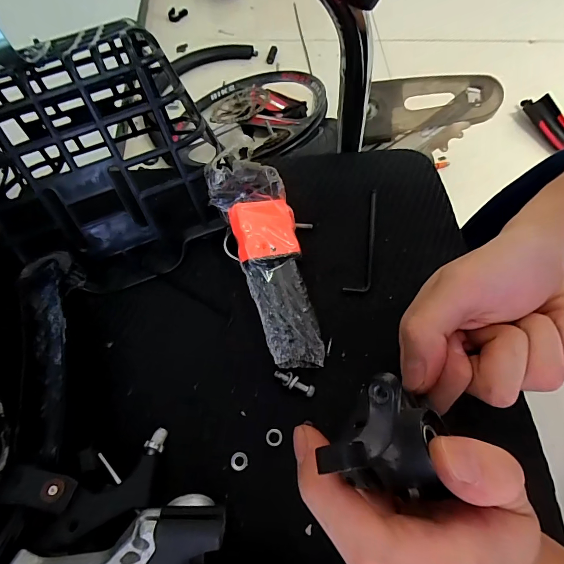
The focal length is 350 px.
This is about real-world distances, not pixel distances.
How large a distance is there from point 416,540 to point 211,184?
252 mm

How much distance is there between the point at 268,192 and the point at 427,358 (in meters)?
0.178

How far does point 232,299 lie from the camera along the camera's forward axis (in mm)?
308

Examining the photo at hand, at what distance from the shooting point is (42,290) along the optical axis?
25.9 centimetres

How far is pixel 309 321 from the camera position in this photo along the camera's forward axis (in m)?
0.285

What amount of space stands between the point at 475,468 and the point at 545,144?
3.774 ft

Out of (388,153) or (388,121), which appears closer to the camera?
(388,153)

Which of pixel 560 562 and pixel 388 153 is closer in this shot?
pixel 560 562

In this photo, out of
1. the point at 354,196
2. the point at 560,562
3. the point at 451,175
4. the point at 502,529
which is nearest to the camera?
the point at 502,529

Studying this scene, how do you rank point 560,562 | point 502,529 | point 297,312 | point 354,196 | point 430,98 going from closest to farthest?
point 502,529, point 560,562, point 297,312, point 354,196, point 430,98

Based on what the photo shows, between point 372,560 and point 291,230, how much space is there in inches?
9.19

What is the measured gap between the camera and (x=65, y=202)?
270 millimetres

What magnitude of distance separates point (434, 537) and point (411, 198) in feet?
0.999

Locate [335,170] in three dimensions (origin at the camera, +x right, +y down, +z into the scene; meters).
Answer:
(0.055, -0.115, 0.364)

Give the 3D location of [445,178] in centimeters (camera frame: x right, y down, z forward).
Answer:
(45.0, -28.4, 97.1)

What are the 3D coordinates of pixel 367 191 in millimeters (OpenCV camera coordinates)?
(83, -89, 347)

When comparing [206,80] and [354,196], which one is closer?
[354,196]

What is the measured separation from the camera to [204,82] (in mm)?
1029

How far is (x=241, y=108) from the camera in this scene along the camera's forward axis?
0.853m

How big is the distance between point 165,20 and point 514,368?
4.691ft

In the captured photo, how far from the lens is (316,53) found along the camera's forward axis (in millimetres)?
1139

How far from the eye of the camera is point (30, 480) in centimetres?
20.3

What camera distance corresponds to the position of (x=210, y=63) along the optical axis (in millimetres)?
1051
